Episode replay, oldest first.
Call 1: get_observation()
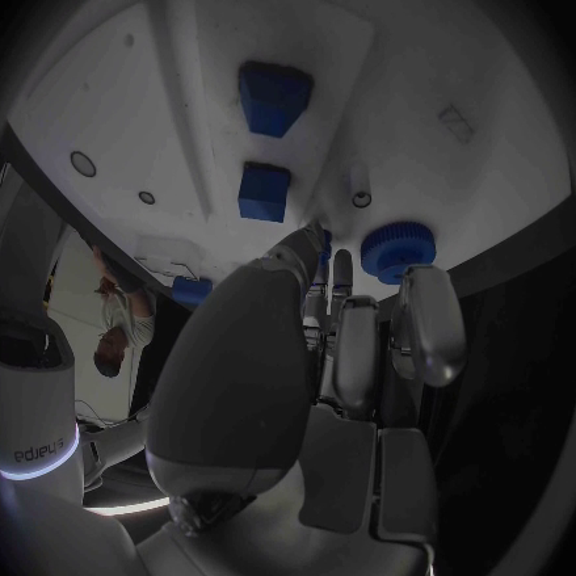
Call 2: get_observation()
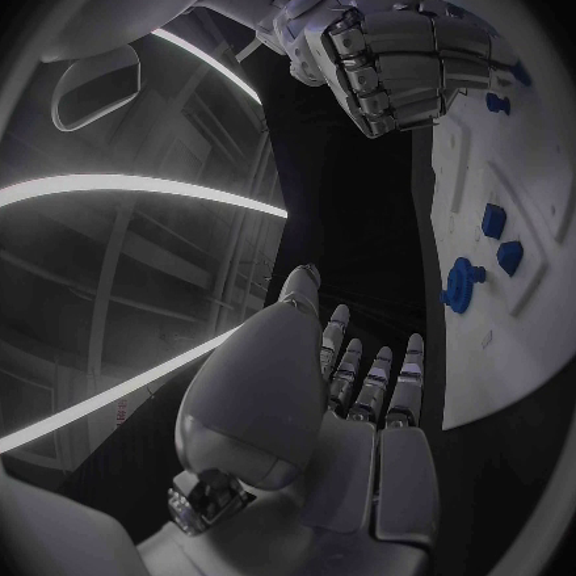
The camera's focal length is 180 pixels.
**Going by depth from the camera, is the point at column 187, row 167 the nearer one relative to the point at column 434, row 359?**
no

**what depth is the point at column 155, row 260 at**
about 173.4 cm

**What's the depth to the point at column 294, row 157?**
about 138.2 cm

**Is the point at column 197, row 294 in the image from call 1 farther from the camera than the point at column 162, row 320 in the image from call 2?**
no

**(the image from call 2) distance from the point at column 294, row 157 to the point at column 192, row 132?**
about 173.8 cm

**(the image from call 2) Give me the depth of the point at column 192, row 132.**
about 194.3 cm

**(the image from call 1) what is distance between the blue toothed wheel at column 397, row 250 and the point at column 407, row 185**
about 3.9 cm

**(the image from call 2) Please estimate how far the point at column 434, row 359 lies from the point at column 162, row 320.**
about 260.5 cm

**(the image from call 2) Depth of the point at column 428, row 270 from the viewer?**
about 34.9 cm

